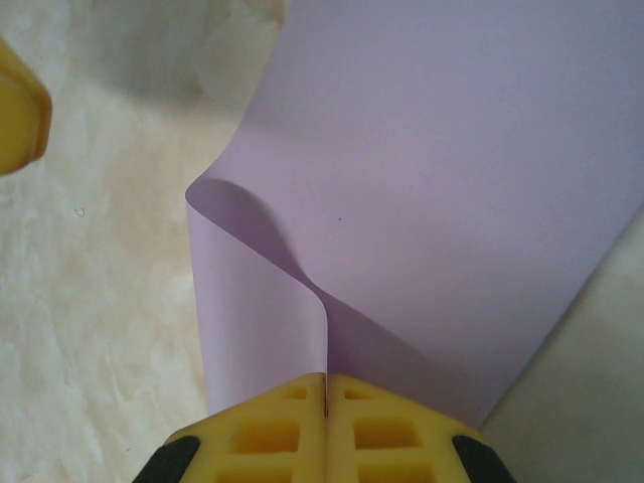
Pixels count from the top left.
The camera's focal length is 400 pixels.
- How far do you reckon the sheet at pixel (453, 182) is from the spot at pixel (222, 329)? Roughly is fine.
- The distance is about 0.07 metres.
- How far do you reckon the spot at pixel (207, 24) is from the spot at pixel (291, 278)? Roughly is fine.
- The distance is about 0.09 metres.
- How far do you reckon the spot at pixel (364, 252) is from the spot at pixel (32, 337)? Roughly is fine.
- The distance is about 0.16 metres.
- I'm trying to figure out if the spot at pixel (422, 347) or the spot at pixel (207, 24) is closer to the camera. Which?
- The nearer one is the spot at pixel (422, 347).
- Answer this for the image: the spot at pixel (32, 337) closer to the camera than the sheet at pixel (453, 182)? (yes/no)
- No
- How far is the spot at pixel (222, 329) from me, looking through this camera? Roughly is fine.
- About 0.11 metres.
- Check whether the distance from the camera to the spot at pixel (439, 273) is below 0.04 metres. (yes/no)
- No
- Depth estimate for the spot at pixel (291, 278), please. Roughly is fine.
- Maybe 0.10 metres.
